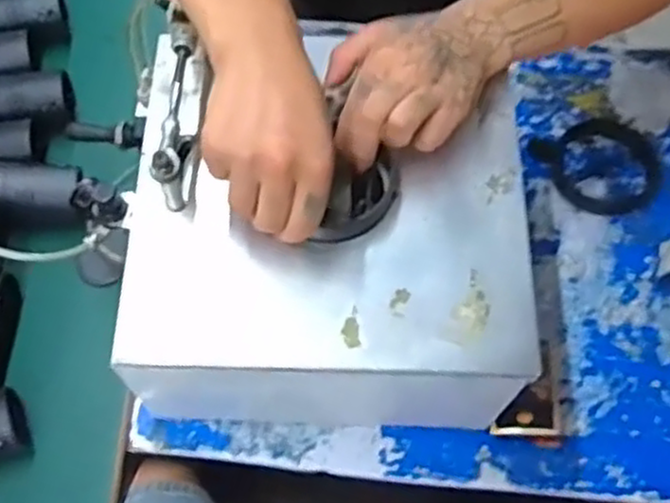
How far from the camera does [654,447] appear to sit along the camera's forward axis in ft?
2.144

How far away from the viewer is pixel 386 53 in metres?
0.562

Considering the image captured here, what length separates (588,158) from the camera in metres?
0.792

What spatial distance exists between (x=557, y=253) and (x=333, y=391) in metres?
0.263

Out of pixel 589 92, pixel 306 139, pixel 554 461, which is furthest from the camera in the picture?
pixel 589 92

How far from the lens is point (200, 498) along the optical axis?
0.641 m

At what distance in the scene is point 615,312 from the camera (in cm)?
71.5

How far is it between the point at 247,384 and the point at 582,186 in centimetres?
39.2

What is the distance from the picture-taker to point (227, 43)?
0.488m

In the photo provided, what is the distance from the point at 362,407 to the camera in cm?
65.7

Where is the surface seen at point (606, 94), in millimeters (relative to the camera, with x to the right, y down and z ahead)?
(290, -167, 827)

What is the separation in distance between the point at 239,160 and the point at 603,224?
42.4cm

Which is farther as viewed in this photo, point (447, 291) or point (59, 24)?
point (59, 24)

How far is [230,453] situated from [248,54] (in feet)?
1.138

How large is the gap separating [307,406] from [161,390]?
13.2cm

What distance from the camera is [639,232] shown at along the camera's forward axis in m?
0.753

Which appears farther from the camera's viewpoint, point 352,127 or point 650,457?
point 650,457

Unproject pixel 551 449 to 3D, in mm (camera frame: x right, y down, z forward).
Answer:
(187, 173, 649)

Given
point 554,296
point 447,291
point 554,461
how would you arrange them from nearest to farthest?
point 447,291, point 554,461, point 554,296

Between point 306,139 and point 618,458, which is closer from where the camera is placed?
point 306,139

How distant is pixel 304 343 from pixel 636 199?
1.367 ft

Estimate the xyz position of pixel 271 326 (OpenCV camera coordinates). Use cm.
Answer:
(-4.7, 5.5, 53.3)

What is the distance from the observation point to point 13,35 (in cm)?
79.1
